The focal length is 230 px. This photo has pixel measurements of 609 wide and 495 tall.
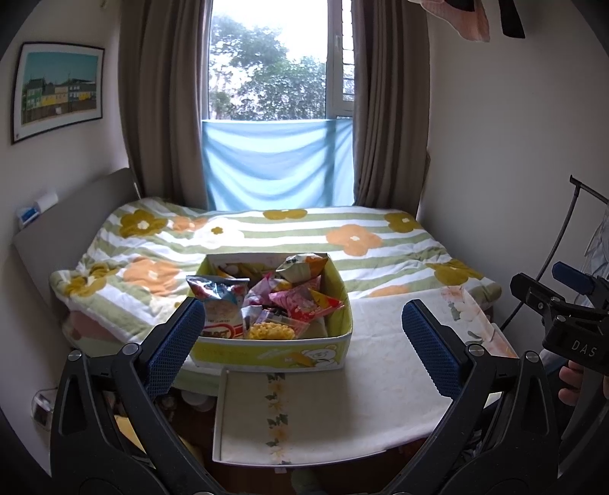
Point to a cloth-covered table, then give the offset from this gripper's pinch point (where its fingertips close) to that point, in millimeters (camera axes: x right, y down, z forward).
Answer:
(381, 381), offset (155, 261, 260)

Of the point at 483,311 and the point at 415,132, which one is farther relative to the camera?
the point at 415,132

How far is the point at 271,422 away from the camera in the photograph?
312 millimetres

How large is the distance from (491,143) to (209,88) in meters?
1.838

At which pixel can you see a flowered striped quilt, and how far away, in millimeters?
(305,236), 1273 millimeters

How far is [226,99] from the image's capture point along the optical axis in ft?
4.759

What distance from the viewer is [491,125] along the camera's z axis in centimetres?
76.9

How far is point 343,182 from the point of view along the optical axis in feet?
5.578

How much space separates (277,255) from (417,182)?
1.346 metres

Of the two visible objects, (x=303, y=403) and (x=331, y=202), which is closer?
(x=303, y=403)

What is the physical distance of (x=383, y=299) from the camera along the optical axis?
62.0 centimetres

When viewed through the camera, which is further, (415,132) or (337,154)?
(337,154)

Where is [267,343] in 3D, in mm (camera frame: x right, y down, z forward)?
(-61, 173, 345)

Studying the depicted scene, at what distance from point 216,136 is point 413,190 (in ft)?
4.811

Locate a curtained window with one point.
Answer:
[278,76]

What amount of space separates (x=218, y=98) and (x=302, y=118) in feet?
2.140

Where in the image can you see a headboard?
[69, 221]

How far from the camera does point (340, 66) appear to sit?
136.8 centimetres

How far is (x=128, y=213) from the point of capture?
1157mm

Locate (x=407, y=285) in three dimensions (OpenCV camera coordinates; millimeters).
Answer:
(421, 207, 887)

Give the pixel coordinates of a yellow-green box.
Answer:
[267, 352]

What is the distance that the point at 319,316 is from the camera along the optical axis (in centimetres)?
44.0
